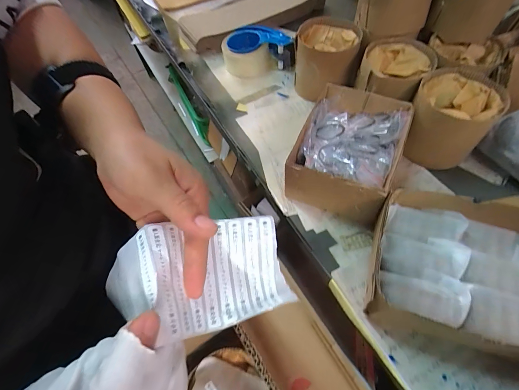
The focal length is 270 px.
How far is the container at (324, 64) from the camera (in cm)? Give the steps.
Endpoints: (315, 17), (315, 101)
True size ≈ 17.6 cm
Size in the image = 101 - 17 = 84 px
Distance = focal length · true size / size in the image = 270 · 17.6 / 84 = 56.6 cm
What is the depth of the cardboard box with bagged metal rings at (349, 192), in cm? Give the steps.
Endpoints: (367, 91), (325, 211)
True size ≈ 20.8 cm
Size in the image = √((367 - 325)² + (211 - 91)²) = 127 px
Distance = focal length · true size / size in the image = 270 · 20.8 / 127 = 44.2 cm
